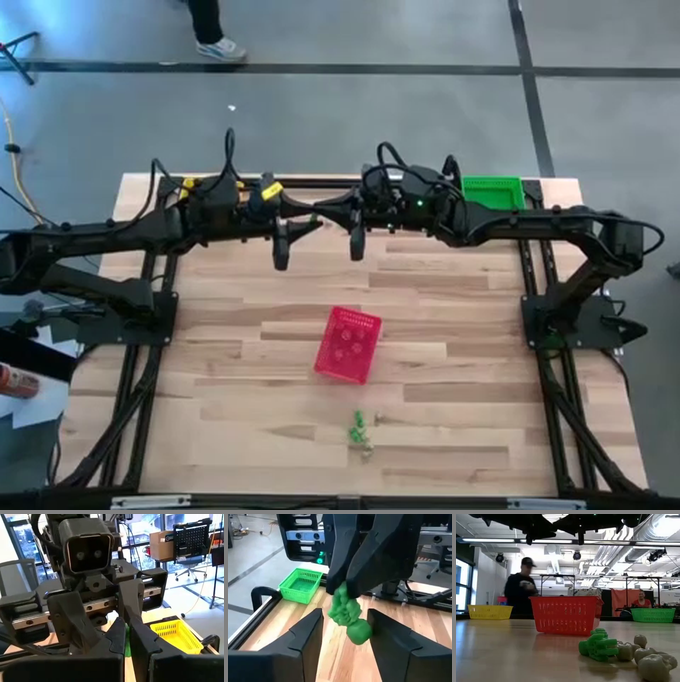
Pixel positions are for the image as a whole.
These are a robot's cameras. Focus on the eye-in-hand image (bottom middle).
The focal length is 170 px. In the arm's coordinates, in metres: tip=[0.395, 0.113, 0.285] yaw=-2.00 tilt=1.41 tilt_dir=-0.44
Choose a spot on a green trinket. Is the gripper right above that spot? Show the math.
Green trinket: pixel (347, 617)
Going straight down, the gripper lands at: (347, 617)
Offset right in the picture ≈ -0.002 m
Offset up in the picture ≈ -0.012 m
Picture right, in the arm's axes = (cos(yaw), sin(yaw)) = (cos(-2.00), sin(-2.00)) = (-0.416, -0.909)
Picture up, in the arm's axes = (-sin(yaw), cos(yaw)) = (0.909, -0.416)
Move = offset right * picture right + offset up * picture up = -0.002 * (-0.416, -0.909) + (-0.012) * (0.909, -0.416) = (-0.010, 0.007) m
Goal = tip + move = (0.395, 0.113) + (-0.010, 0.007) = (0.385, 0.120) m
Length of the move = sqrt((-0.010)^2 + 0.007^2) = 0.012 m
Lined up (within 0.02 m)? 0.012 < 0.02, so yes
